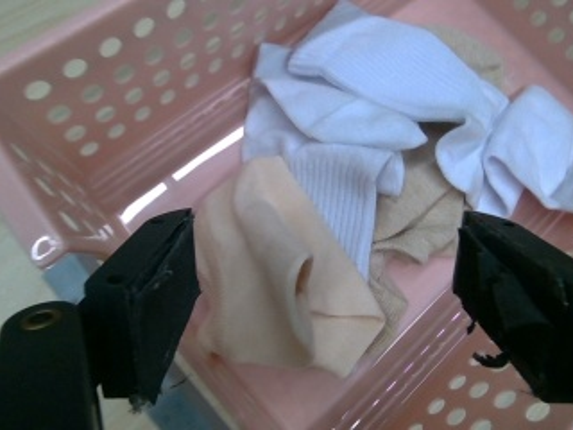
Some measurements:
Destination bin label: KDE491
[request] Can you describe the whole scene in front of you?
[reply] A pink plastic basket with round holes in its sides holds a loose pile of white, beige and tan fabric items that look like socks. Two black gripper fingers reach in from the left and right edges of the view. Part of another pink perforated surface shows at the lower right.
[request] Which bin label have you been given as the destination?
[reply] KDE491
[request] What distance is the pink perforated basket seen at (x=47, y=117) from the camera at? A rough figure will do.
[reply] 15 centimetres.
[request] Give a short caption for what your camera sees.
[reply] Gripper over a basket of socks
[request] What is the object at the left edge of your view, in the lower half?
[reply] It is one of the black fingers of your gripper.
